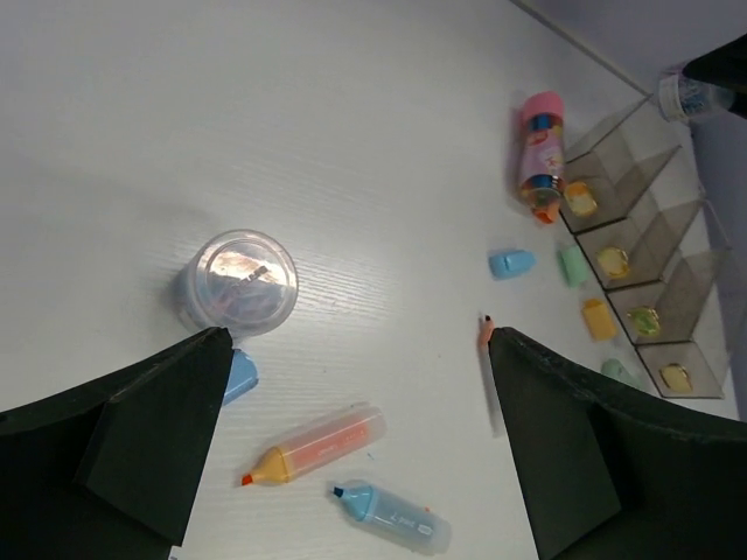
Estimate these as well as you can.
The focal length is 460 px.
(1) What depth would a depth sensor at the camera report for the blue marker seen at (400,522)? Roughly is fine.
Solution: The blue marker seen at (400,522) has a depth from the camera of 12 inches.
(2) From this vantage point, how far off is the orange marker seen at (318,443)? Roughly is fine.
Solution: The orange marker seen at (318,443) sits 12 inches from the camera.
(3) The orange marker seen at (318,443) — real length? Roughly is fine.
Solution: At its longest, the orange marker seen at (318,443) measures roughly 4 inches.
(4) Does the blue marker seen at (400,522) surpass 0.5 inches in width? Return a boolean.
Solution: true
(5) how wide would u say the orange marker seen at (318,443) is
Roughly is fine.
Solution: Measured across, the orange marker seen at (318,443) comes to 1 inch.
